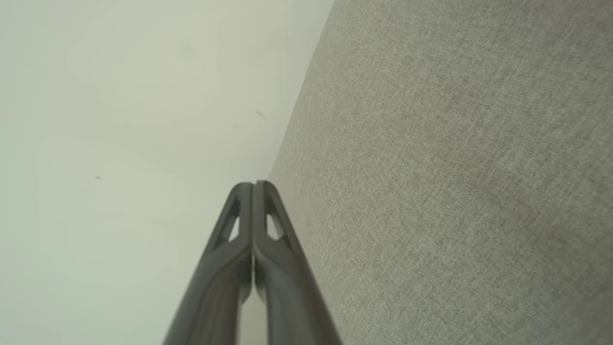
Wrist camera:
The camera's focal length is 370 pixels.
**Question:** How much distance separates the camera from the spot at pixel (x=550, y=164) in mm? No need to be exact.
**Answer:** approx. 156 millimeters

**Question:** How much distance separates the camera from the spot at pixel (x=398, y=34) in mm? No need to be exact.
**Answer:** approx. 281 millimeters

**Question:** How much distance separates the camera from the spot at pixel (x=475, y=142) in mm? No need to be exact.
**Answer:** approx. 191 millimeters

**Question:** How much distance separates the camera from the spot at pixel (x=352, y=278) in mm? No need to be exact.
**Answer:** approx. 254 millimeters

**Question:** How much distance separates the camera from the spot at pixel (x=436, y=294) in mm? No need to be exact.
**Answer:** approx. 190 millimeters

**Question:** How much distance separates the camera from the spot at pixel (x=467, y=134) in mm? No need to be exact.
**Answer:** approx. 196 millimeters

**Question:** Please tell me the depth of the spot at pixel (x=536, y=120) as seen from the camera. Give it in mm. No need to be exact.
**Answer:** approx. 166 millimeters

